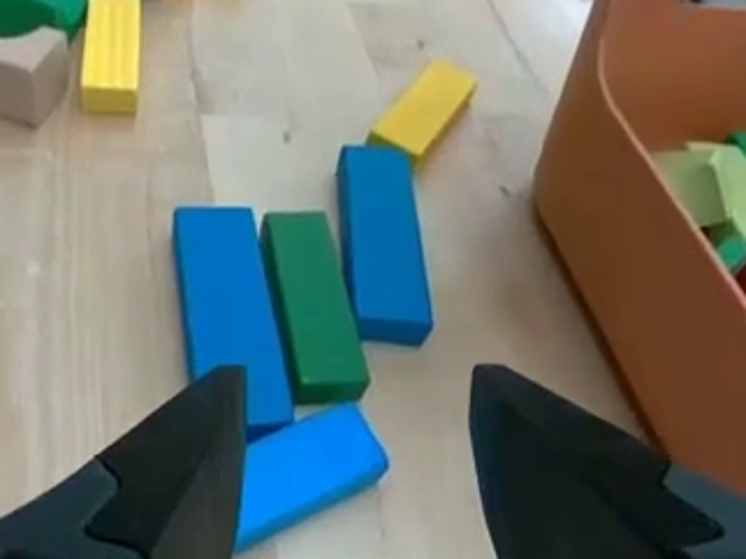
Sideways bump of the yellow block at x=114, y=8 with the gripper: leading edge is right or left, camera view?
left
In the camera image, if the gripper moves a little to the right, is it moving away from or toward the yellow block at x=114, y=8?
away from
